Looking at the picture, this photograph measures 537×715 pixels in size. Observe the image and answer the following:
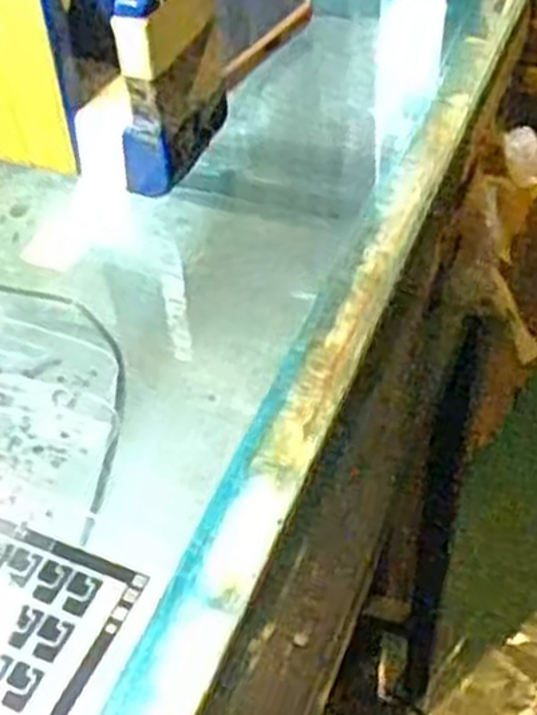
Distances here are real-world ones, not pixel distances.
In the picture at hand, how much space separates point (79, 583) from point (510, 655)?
884 mm

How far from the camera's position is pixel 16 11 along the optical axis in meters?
0.360

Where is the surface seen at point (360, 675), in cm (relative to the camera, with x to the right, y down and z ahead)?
(9.6, 33.1, 105.0)

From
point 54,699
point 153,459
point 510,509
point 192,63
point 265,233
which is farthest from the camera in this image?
point 510,509

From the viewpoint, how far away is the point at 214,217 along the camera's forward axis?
64.4 cm

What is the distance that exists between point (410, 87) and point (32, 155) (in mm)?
253

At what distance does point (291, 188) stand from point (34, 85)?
29.6cm

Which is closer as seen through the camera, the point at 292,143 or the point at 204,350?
the point at 204,350

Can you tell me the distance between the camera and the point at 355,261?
369mm

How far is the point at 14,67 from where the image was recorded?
37.8 centimetres

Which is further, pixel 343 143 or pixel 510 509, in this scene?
pixel 510 509

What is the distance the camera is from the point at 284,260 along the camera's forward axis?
0.617 meters

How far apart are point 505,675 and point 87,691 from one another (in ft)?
2.905

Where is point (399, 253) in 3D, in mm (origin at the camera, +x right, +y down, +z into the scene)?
(47, -37, 371)

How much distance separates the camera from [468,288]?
45.1 cm

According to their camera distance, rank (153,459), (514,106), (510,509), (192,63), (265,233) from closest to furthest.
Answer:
(192,63), (153,459), (265,233), (514,106), (510,509)

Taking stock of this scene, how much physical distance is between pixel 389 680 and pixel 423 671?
0.038 metres

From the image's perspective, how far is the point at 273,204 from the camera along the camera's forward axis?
2.136ft

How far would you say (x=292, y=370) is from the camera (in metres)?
0.334

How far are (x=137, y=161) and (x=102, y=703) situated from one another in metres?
0.205

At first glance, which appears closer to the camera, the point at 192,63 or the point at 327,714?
the point at 192,63

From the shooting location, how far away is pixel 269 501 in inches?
11.83

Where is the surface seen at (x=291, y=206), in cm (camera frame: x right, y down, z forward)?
(1.4, -9.4, 64.7)
